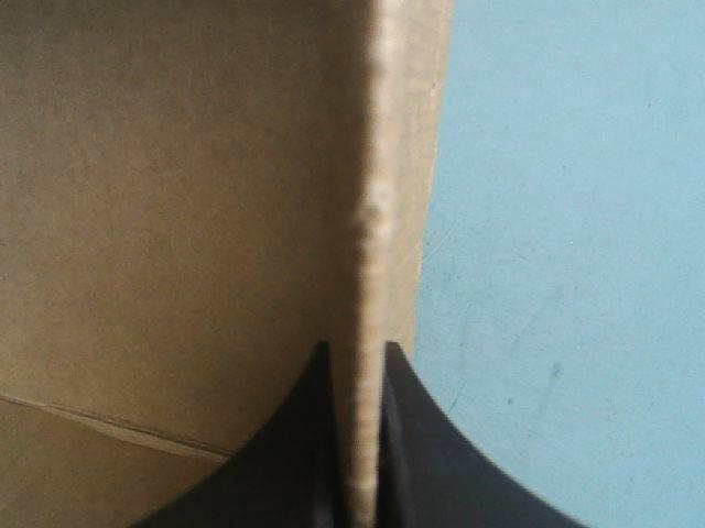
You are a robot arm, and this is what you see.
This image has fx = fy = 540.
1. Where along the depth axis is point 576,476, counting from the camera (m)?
About 0.349 metres
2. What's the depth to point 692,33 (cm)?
About 42.8 centimetres
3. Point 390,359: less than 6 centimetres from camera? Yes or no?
No
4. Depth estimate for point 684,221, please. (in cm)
About 39.3 centimetres
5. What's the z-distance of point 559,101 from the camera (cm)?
About 40.5 centimetres
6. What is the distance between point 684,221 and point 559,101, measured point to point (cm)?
About 12.4 centimetres
